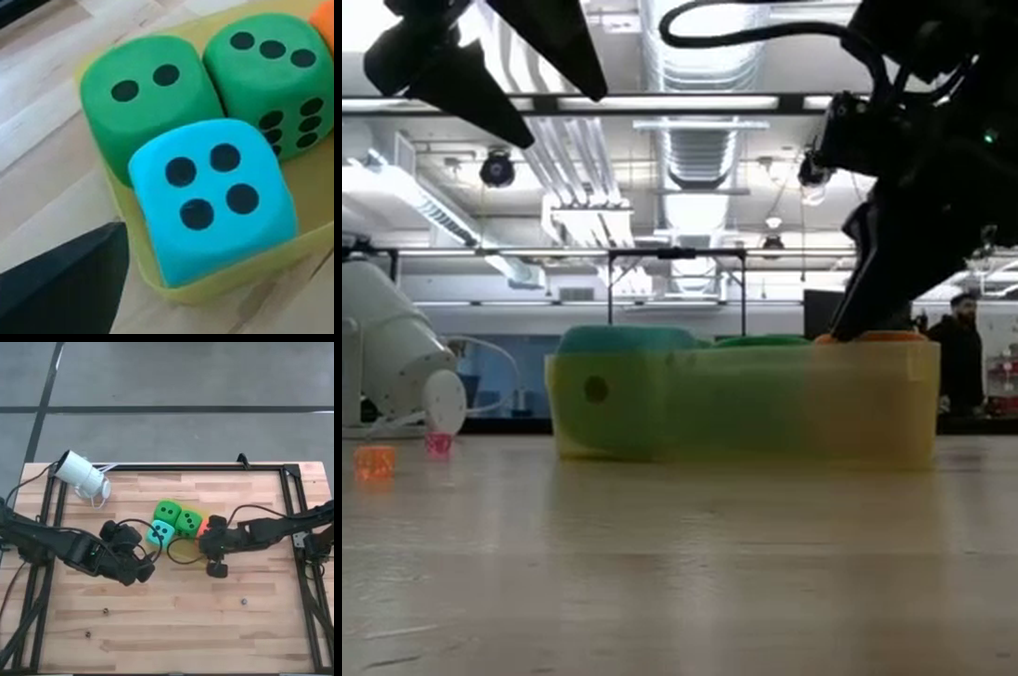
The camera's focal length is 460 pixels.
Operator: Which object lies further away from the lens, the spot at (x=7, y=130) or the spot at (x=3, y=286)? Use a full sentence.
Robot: Between the spot at (x=7, y=130) and the spot at (x=3, y=286), the more distant from the lens is the spot at (x=7, y=130).
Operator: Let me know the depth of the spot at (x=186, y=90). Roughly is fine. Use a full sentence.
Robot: Judging by eye, the spot at (x=186, y=90) is 282 millimetres from the camera.
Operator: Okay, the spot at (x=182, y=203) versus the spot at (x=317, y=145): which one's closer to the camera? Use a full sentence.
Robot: Comparing the spot at (x=182, y=203) and the spot at (x=317, y=145), the smaller distance from the camera belongs to the spot at (x=182, y=203).
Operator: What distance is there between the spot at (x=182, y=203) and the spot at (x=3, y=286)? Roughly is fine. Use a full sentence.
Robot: The direct distance between the spot at (x=182, y=203) and the spot at (x=3, y=286) works out to 167 millimetres.
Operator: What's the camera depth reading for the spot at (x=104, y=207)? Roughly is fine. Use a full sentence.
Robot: Seen from the camera, the spot at (x=104, y=207) lies at a depth of 349 millimetres.
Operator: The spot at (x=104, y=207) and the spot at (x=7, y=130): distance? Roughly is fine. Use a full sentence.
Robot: A straight line from the spot at (x=104, y=207) to the spot at (x=7, y=130) would be 110 millimetres long.
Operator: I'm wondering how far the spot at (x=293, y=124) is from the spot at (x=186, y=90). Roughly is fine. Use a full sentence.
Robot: The distance of the spot at (x=186, y=90) from the spot at (x=293, y=124) is about 77 millimetres.
